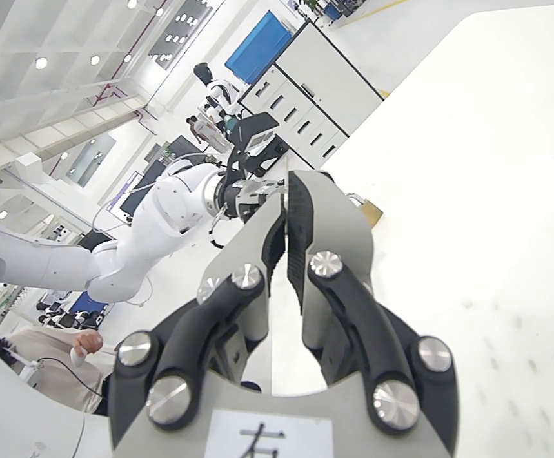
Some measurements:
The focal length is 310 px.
- Does the spot at pixel (484, 194) sit beyond the 57 cm mark from the camera?
- no
- Give me the range from the camera to the spot at pixel (471, 77). In cm, please. Tell me briefly.
- 42.3 cm.
- Okay, the spot at pixel (400, 114) versus the spot at pixel (466, 174): which one's closer to the camera? Tell me briefly.
- The spot at pixel (466, 174) is the nearer one.
- What's the distance between the spot at pixel (505, 191) and the spot at pixel (471, 77)? In cm, please. Tell me briefly.
- Straight line: 24.1 cm.
- Based on this photo, what's the distance between the spot at pixel (123, 165) and the spot at pixel (86, 113)? In cm, please. Tell me briefly.
- Straight line: 127.6 cm.
- What's the camera depth reading for the spot at pixel (86, 113)? In cm, please. Tell me briefly.
- It's about 561.2 cm away.
- is the camera less than 1100 cm away from the spot at pixel (123, 165)
- yes
- Looking at this photo, what's the depth of the spot at pixel (505, 191)? In cm, please. Tell me briefly.
- 28.7 cm or so.
